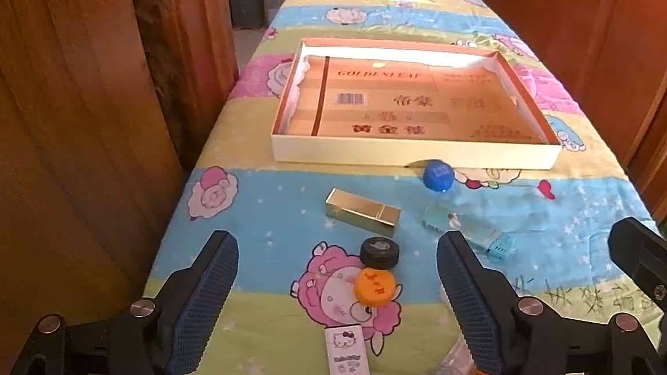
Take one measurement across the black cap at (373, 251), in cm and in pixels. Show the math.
Physical size: about 3.0 cm
Edges: (359, 250), (399, 255)
Size in pixels = sqrt((399 - 359)^2 + (255 - 250)^2) = 40 px
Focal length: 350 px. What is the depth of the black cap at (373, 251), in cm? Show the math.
Distance from the camera = focal length * physical size / size in pixels = 350 * 3.0 / 40 = 26.2 cm
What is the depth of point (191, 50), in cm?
35.0
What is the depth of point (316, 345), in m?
0.209
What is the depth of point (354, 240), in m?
0.278
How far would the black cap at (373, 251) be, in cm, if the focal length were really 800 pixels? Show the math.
Distance from the camera = focal length * physical size / size in pixels = 800 * 3.0 / 40 = 60.0 cm
